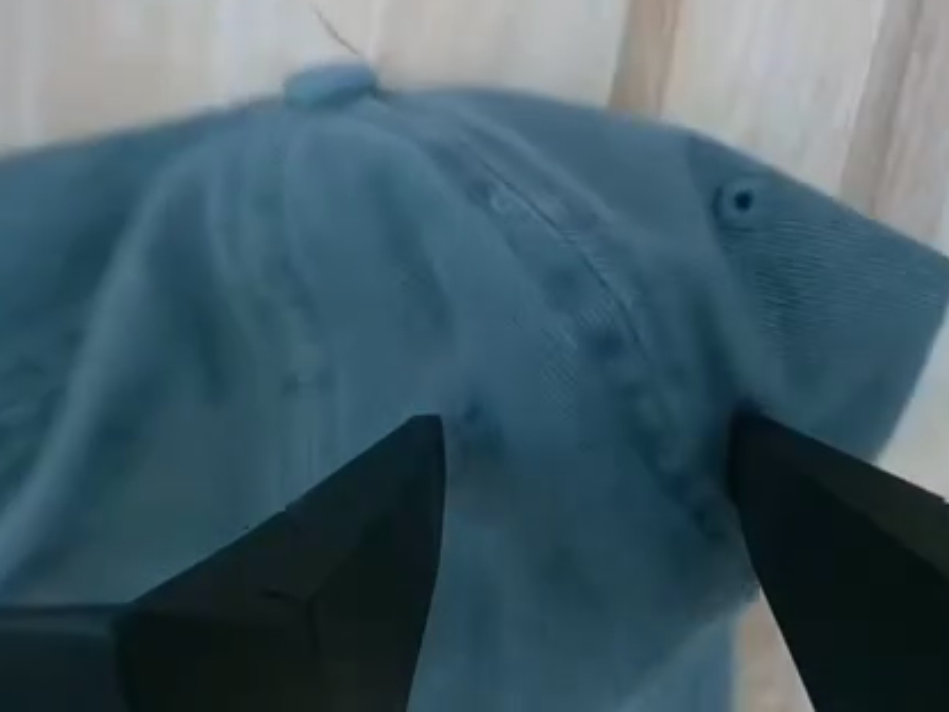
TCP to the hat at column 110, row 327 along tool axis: 3.4 centimeters.
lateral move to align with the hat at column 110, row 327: 8.7 centimeters left.
